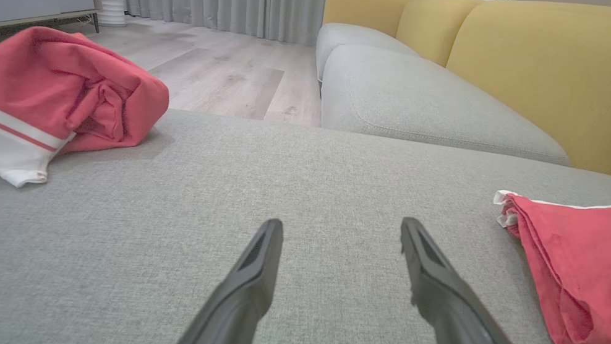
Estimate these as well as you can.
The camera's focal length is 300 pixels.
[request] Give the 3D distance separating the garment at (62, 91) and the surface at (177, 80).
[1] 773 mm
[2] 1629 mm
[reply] 2
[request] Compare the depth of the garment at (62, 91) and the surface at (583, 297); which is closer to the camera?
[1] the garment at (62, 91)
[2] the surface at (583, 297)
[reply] 2
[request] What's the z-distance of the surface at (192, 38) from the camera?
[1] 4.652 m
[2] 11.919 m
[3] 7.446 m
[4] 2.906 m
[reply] 4
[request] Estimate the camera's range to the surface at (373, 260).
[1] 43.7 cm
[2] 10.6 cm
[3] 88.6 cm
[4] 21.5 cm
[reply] 4
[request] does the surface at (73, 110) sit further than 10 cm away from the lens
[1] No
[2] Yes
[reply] 2
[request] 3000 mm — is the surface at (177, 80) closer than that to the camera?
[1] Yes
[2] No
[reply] 1
